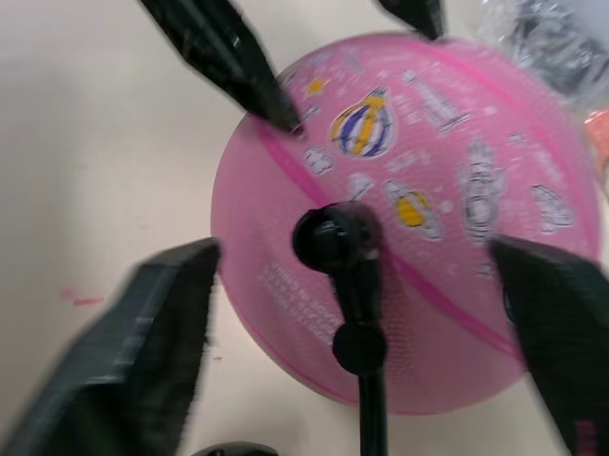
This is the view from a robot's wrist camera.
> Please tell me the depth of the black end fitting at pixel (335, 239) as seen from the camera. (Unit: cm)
10 cm
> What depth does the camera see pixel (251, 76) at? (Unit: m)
0.14 m
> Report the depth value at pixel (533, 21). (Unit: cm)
55 cm
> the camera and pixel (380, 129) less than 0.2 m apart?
yes
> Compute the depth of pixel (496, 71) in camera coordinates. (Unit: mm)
156 mm
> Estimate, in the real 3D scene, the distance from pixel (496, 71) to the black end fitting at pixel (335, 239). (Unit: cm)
10 cm
